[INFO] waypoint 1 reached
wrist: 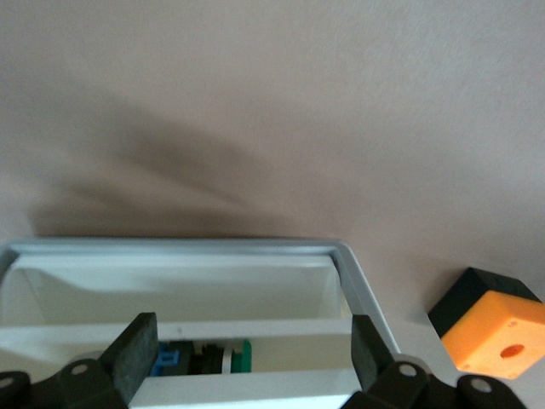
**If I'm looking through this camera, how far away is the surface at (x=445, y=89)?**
9.0 in

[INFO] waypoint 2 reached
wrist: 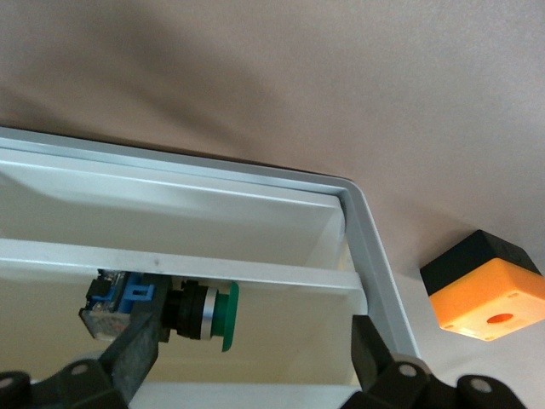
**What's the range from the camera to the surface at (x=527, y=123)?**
8.8 in

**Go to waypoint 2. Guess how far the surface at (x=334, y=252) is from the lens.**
9.8 in

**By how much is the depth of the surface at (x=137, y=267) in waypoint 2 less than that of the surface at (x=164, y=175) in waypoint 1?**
3.1 in

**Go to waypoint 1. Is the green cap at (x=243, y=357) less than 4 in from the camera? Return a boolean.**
false

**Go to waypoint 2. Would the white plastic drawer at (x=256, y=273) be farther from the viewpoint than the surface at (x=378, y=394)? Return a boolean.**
true

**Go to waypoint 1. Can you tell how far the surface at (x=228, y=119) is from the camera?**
9.1 in

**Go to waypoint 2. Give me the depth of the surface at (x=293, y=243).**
11.0 in

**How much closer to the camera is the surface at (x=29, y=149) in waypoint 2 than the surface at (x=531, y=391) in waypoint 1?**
10.5 in

